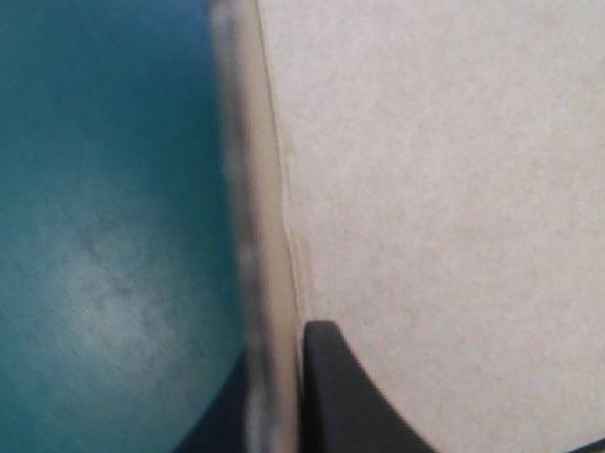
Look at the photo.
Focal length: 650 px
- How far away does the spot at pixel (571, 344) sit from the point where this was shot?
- 22.5 cm
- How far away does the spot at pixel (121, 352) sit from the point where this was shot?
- 21.6 cm
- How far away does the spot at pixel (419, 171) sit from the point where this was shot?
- 20.8 cm
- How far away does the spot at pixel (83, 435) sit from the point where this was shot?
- 22.2 cm
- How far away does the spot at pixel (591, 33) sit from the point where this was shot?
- 20.0 cm
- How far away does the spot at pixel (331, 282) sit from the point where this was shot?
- 21.5 cm
